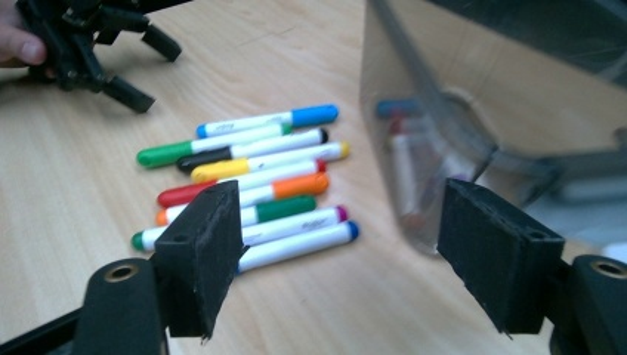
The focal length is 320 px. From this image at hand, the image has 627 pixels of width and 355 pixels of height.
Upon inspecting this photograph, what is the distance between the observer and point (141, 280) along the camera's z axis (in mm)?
62

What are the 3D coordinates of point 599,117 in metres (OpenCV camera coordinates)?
(0.211, -0.044, 0.235)

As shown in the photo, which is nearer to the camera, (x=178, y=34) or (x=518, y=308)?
(x=518, y=308)

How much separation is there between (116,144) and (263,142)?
0.461 ft

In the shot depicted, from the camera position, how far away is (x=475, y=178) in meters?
0.137

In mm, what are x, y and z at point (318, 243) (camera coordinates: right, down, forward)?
(4, 47, 229)

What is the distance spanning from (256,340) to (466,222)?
162 millimetres

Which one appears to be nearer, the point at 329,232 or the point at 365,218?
the point at 329,232

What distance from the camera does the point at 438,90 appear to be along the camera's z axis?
0.150 metres

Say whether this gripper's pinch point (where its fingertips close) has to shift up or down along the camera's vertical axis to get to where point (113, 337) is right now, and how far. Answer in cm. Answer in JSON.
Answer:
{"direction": "down", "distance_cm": 1.8}

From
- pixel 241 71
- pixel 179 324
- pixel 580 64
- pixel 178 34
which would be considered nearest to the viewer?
pixel 179 324

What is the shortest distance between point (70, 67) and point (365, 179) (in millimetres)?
270

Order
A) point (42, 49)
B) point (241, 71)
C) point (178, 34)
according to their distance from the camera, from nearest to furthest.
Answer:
point (42, 49)
point (241, 71)
point (178, 34)

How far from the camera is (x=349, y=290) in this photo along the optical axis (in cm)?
22.0

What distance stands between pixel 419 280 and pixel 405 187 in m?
0.067

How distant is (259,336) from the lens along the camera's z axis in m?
0.201

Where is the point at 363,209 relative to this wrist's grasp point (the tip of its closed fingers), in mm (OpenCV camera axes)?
(32, 19, 149)

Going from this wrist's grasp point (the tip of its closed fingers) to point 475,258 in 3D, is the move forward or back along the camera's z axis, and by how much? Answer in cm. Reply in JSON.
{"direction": "back", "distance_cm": 2.9}

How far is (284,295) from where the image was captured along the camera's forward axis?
0.217 metres

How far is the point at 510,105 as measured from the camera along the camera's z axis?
0.310m

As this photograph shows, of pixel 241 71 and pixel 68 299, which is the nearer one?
pixel 68 299

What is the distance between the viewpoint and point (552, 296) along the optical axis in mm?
68

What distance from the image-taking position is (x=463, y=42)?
32.2 centimetres

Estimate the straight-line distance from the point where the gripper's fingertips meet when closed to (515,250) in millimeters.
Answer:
57

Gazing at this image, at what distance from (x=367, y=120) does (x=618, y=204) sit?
0.199 m

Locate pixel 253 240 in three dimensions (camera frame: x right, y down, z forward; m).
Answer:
(-0.042, 0.044, 0.227)

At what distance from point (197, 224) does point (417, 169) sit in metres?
0.155
